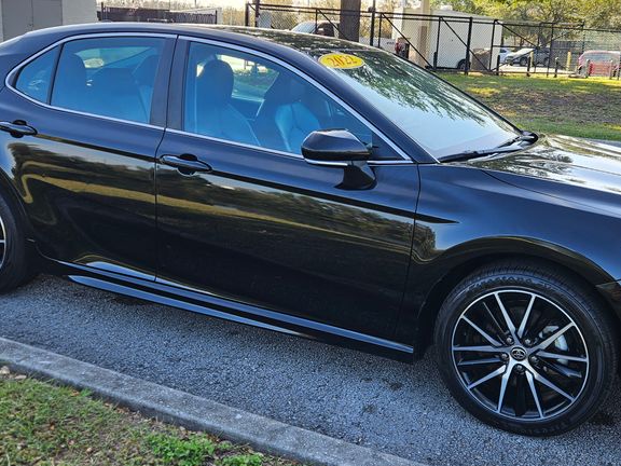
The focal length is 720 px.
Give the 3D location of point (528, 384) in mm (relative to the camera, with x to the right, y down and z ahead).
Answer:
(923, 638, 3033)

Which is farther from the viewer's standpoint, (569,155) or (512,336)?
(569,155)

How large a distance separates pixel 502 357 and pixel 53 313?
2.55 metres

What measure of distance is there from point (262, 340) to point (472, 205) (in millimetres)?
1507

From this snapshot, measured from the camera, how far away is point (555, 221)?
2883 millimetres

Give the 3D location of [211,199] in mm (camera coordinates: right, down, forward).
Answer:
(-469, -164, 3471)

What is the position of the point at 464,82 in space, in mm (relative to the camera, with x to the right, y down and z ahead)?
(4272, -4179, 19741)

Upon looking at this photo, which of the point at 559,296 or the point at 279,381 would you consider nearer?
the point at 559,296

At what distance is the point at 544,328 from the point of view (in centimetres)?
296

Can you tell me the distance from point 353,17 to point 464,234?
18.7 m

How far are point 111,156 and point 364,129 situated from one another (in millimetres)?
1336

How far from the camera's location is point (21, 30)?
2983cm

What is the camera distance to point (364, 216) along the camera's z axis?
3171 mm

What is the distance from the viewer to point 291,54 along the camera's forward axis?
11.8 ft

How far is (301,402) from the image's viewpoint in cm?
332

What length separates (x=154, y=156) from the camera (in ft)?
11.9

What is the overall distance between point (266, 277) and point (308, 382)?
55 cm

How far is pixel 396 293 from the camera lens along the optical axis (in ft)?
10.5

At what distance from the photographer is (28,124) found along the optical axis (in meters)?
4.02

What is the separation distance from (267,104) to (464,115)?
1.14 meters

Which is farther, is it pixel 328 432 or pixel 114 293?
pixel 114 293
